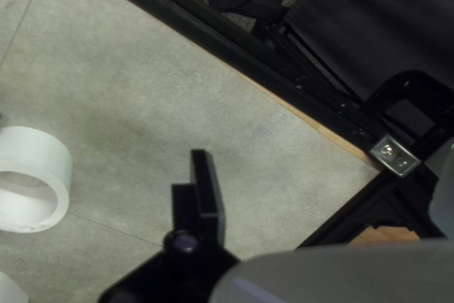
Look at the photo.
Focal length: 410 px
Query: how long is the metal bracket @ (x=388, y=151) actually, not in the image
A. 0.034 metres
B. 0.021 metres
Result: A
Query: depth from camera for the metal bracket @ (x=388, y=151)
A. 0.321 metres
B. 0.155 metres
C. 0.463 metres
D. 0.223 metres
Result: A
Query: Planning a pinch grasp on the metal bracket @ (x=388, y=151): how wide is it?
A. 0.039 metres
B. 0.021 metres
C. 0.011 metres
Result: B
